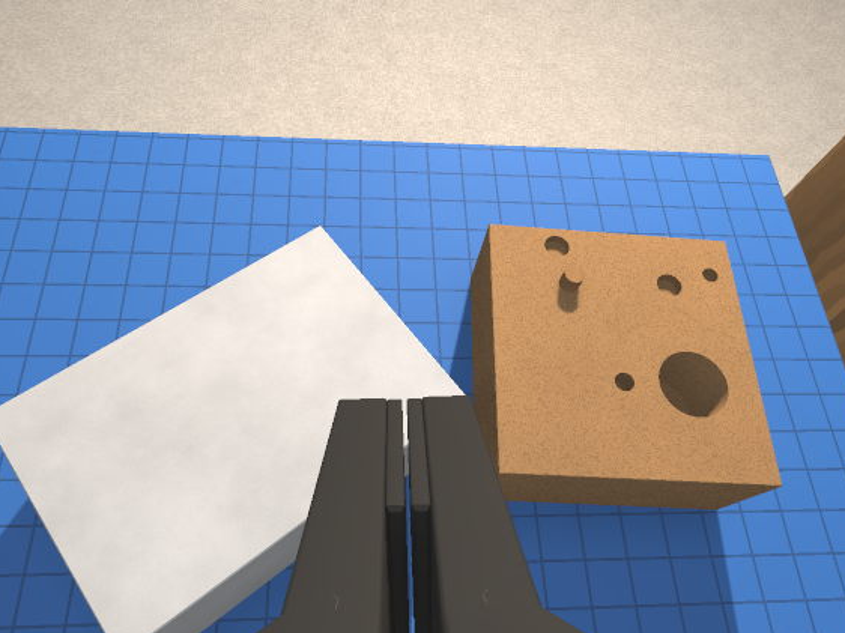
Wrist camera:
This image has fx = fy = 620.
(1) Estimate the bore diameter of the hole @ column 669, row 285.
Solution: Roughly 0.017 m.
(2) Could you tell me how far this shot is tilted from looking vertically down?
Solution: Roughly 29 deg.
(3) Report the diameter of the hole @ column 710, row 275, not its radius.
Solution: Roughly 0.011 m.
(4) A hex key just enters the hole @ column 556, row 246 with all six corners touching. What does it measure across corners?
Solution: Roughly 0.017 m.
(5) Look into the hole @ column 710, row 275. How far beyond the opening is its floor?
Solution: Roughly 0.007 m.
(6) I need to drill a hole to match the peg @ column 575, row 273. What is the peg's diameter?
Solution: Roughly 0.013 m.
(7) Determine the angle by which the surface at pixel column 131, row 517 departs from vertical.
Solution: Roughly 90 deg.
